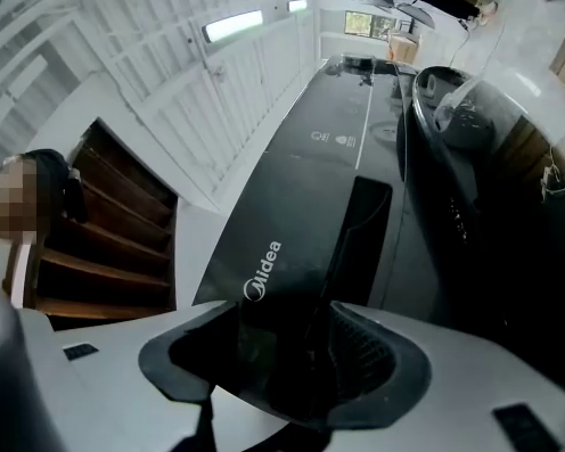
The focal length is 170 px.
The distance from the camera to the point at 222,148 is 2.58 meters.
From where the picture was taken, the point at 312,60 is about 4.22 meters away.
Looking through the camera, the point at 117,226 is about 1.12 meters away.
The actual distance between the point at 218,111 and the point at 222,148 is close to 0.61 meters.
